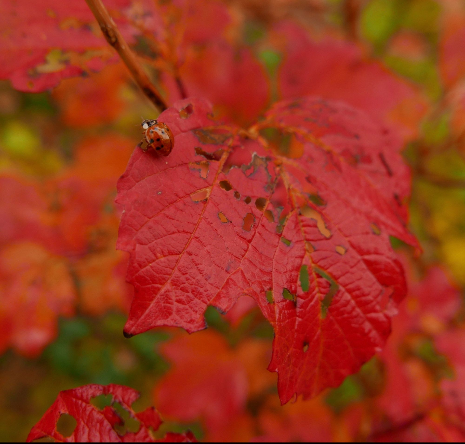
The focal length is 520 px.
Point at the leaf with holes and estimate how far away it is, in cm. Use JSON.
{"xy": [273, 232], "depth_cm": 9.0}
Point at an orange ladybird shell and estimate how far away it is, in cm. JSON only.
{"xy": [158, 136], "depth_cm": 8.5}
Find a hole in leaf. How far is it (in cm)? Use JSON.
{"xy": [330, 291], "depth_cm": 9.1}
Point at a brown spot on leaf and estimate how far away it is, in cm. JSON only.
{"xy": [211, 136], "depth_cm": 9.5}
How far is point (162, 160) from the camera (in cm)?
8.8
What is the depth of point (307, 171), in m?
0.099
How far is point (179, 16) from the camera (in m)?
0.124
